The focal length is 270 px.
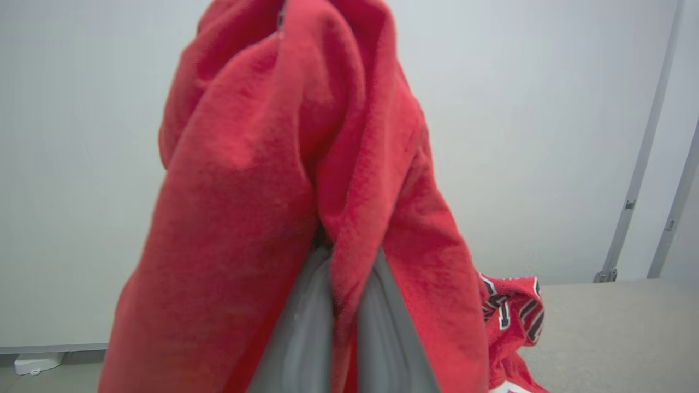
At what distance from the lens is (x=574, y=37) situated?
0.704 m

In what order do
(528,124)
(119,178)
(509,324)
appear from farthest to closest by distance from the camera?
(528,124) > (119,178) > (509,324)

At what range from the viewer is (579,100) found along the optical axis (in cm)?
76.2

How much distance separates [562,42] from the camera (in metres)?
0.701

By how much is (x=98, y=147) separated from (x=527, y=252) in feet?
3.957

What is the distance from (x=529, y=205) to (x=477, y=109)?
14.42 inches

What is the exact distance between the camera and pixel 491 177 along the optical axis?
76.6 centimetres

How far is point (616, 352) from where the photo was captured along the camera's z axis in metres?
0.351

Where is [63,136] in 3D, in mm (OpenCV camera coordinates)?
(-579, -121, 517)

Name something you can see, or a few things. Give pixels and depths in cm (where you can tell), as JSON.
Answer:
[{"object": "plain red garment", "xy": [262, 179]}, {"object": "red jersey", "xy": [511, 310], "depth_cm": 23.7}]

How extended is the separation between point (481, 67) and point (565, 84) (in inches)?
11.38

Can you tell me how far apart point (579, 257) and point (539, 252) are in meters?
0.206

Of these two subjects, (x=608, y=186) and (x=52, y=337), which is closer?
(x=52, y=337)

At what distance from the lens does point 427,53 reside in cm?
63.4

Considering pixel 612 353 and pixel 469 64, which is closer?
pixel 612 353

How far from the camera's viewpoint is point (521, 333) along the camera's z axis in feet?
0.768

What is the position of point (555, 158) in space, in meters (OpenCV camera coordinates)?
(0.638, -0.113, 0.799)

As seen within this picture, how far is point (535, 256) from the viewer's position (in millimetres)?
892
